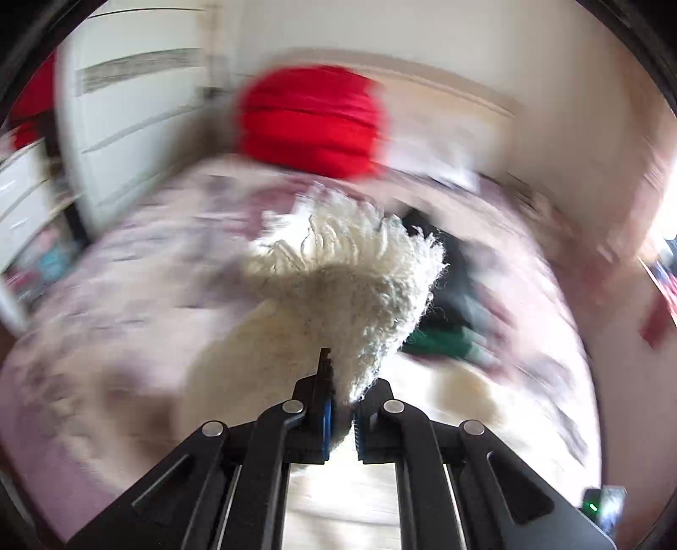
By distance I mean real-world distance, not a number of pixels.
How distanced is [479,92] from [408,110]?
1.286 ft

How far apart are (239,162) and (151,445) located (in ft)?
3.242

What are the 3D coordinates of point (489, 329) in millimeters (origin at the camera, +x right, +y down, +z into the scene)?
(312, 82, 472)

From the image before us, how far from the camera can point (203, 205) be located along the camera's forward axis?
66.7cm

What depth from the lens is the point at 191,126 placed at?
1.207 m

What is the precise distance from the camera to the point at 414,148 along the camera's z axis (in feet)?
3.338

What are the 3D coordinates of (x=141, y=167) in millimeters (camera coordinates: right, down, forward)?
(-1064, -663, 1019)

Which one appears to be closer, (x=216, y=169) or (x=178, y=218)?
(x=178, y=218)

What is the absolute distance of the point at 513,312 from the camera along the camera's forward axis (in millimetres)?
525

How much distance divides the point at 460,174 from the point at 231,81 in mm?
1441

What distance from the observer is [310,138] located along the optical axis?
818 millimetres

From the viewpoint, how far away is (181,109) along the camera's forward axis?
1050mm

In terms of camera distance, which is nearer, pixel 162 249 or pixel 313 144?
pixel 162 249

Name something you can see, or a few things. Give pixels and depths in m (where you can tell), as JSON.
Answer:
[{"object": "pale headboard", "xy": [457, 91], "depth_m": 0.882}, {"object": "cream fleece cardigan", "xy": [347, 288]}]

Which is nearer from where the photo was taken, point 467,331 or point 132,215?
point 467,331

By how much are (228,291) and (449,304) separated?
40.0 cm

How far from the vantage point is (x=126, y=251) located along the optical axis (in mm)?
499

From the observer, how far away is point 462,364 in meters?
0.405
